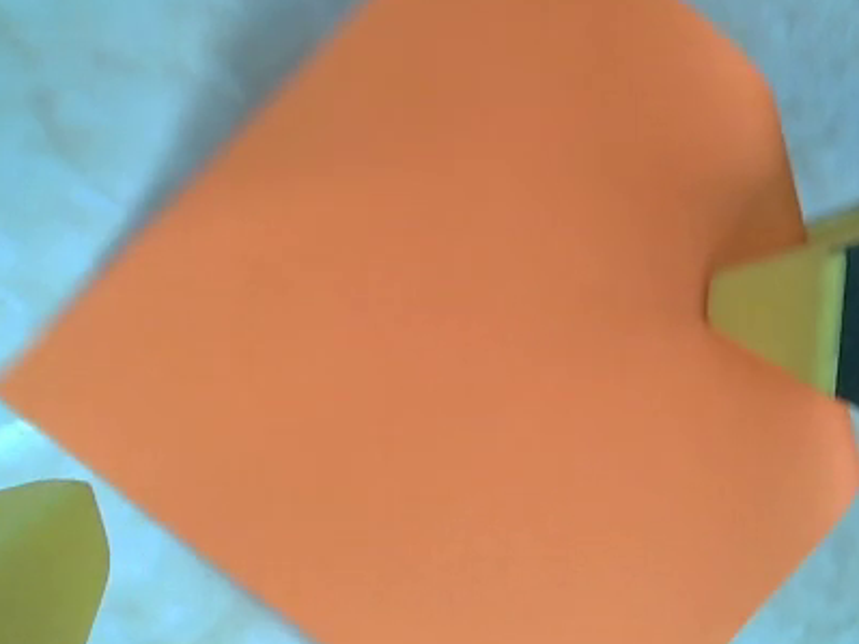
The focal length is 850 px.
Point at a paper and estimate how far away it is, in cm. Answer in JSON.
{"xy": [444, 319], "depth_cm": 20.8}
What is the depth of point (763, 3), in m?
0.473
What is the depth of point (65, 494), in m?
0.087
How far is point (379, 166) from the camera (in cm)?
20.5
